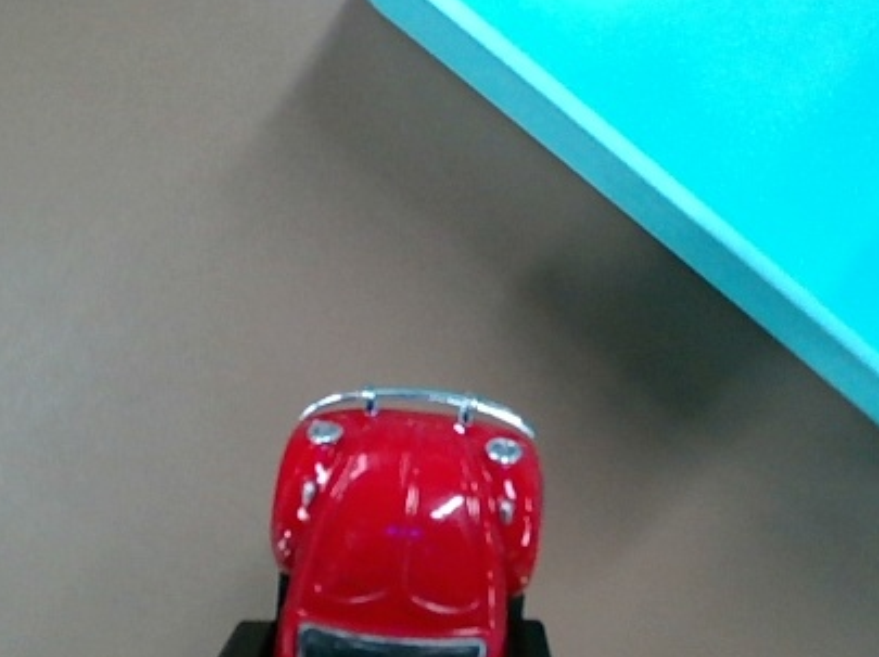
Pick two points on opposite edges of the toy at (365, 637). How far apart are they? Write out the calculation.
Actual size: about 3.4 cm
Edge pixels: (279, 631), (504, 647)
Size in the image = sqrt((504 - 279)^2 + (647 - 631)^2) = 226 px
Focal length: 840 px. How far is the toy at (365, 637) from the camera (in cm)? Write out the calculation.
Distance = focal length * actual size / size in the image = 840 * 3.4 / 226 = 12.6 cm
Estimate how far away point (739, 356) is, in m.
0.29
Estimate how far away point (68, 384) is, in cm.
27.5
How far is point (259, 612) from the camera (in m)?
0.29
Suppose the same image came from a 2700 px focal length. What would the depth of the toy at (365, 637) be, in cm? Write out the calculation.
Distance = focal length * actual size / size in the image = 2700 * 3.4 / 226 = 40.6 cm
